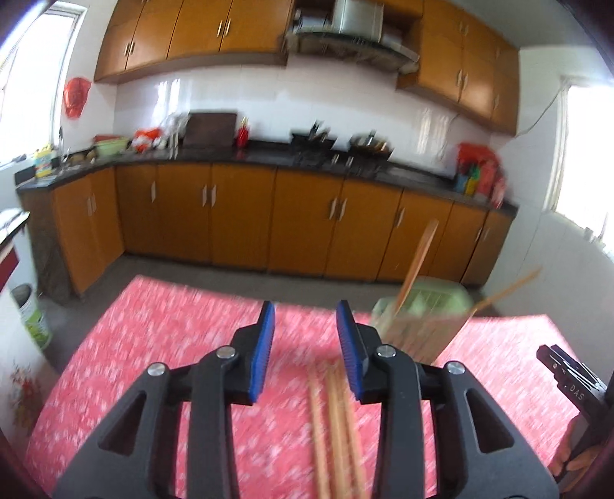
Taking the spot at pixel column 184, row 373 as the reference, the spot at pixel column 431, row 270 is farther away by 4.9ft.
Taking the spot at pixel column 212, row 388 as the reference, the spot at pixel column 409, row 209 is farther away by 4.2ft.
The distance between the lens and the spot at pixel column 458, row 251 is 4.9ft.
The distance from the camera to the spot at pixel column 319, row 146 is 4.4ft.
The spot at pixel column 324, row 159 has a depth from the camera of 4.6ft.
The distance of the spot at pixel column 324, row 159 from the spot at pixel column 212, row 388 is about 4.8ft.
